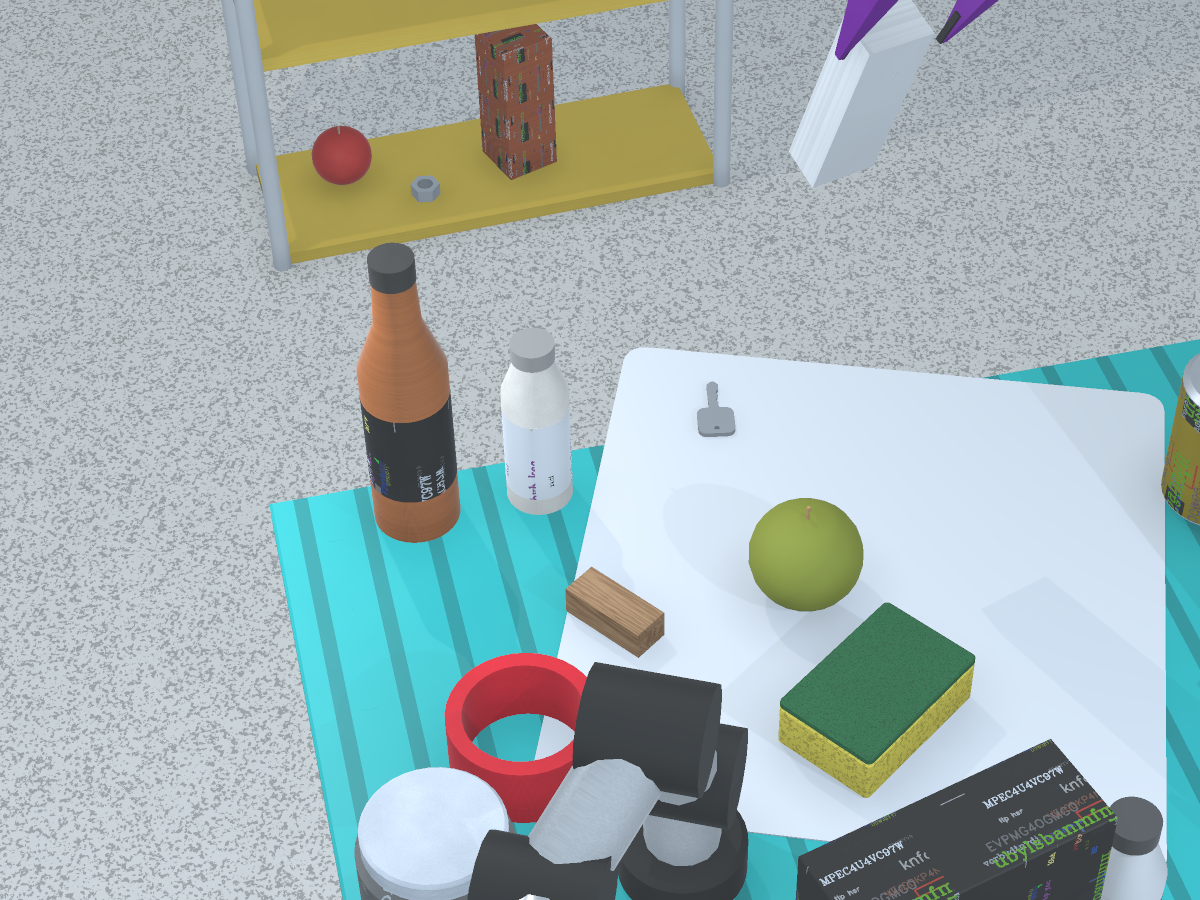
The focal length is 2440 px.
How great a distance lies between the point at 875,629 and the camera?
1558mm

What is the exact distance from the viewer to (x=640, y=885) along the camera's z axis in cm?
144.0

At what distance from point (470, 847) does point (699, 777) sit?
0.15 meters

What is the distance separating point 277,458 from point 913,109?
1013 millimetres

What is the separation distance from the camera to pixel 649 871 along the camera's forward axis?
1.44 metres

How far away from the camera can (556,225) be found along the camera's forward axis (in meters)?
3.08

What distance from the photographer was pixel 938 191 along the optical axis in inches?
122.65

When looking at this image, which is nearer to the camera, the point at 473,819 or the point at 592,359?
the point at 473,819

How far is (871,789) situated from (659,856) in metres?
0.15

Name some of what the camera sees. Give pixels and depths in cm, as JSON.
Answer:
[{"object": "sponge", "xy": [876, 699], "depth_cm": 151.7}, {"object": "key", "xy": [715, 416], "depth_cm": 175.1}]

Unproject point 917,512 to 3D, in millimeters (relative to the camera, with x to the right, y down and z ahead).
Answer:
(219, 43, 1685)

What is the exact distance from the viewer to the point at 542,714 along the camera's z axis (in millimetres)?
1565

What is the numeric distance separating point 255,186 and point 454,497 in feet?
5.13

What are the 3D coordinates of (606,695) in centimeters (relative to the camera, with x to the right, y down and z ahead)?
(0.3, 12.4, 123.2)

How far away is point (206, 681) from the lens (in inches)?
100.99

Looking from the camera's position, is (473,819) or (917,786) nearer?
(473,819)

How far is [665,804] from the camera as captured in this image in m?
1.39

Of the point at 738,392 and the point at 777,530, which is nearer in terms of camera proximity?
the point at 777,530
